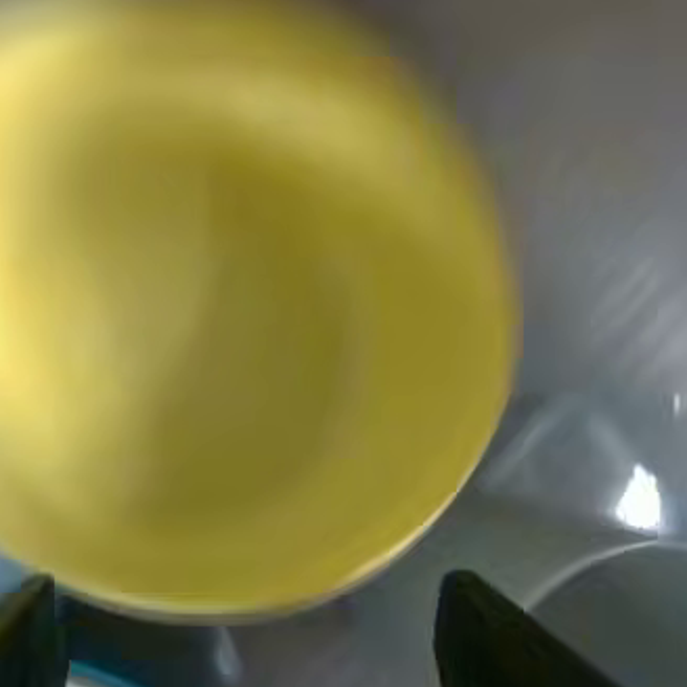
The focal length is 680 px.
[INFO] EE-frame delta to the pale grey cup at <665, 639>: Right: 13.9cm, down: 11.2cm, forward: 9.5cm
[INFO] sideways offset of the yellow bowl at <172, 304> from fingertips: Left: 2.0cm
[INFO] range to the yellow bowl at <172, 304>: 16.5cm
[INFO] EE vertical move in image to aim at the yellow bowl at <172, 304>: Up
